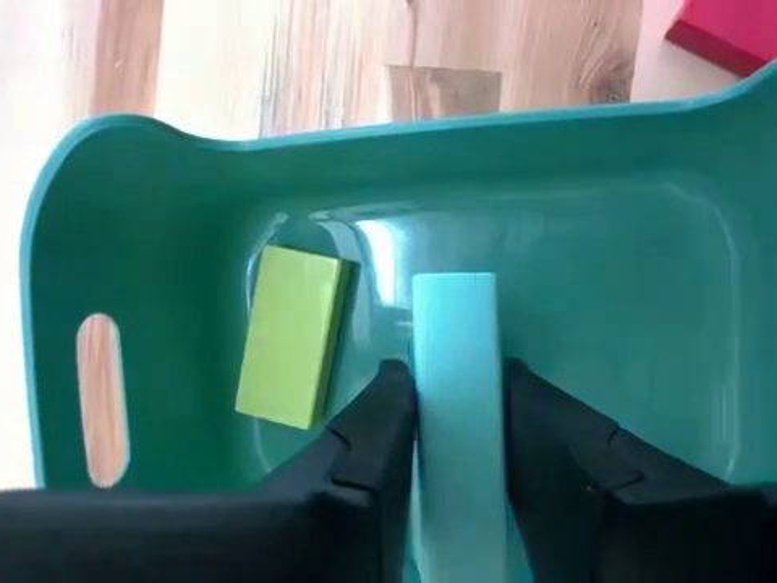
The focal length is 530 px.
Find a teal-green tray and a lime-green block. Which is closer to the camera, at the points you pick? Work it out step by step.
Teal-green tray: pixel (365, 138), depth ≈ 13.8 cm
Lime-green block: pixel (292, 337), depth ≈ 17.8 cm
Compare the depths: 13.8 < 17.8
Closer: teal-green tray
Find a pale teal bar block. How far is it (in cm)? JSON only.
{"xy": [457, 350], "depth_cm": 9.3}
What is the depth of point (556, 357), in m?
0.180
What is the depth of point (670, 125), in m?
0.136
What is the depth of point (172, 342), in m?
0.171
